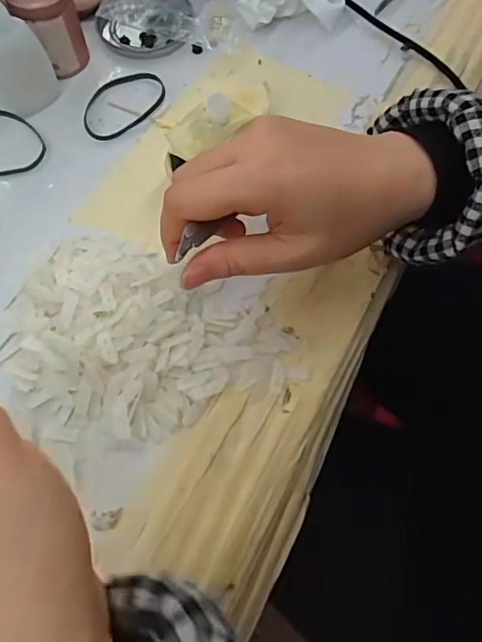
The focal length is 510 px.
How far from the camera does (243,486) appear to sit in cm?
27.5

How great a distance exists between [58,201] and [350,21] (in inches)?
10.86

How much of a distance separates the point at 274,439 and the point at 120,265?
13.3 cm

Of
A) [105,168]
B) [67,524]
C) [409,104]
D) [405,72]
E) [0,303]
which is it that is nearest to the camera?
[67,524]

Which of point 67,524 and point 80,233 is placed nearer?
point 67,524

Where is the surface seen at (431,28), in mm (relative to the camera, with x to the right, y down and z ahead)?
(152, -235, 388)

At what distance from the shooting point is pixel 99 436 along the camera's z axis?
11.20 inches

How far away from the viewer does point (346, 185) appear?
233 mm

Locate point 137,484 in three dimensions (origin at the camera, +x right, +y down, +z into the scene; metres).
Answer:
(-0.054, 0.082, 0.279)

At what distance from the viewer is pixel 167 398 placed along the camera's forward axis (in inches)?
11.29

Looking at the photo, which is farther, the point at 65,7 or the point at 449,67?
the point at 449,67

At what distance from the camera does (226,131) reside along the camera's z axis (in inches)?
12.36

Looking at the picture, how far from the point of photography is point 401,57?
387 mm

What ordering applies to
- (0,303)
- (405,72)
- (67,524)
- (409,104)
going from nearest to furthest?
(67,524) < (409,104) < (0,303) < (405,72)

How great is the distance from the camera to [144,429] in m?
0.285

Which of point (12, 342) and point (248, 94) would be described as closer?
point (12, 342)

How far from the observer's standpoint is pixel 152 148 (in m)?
0.352

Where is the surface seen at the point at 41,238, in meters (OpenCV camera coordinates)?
(-0.130, -0.054, 0.325)

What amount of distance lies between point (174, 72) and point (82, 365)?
256 mm

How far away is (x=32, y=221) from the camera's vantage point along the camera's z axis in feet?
1.085

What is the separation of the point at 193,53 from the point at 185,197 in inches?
8.47

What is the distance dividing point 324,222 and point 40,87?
25.1 centimetres

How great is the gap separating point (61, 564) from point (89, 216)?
0.244 metres
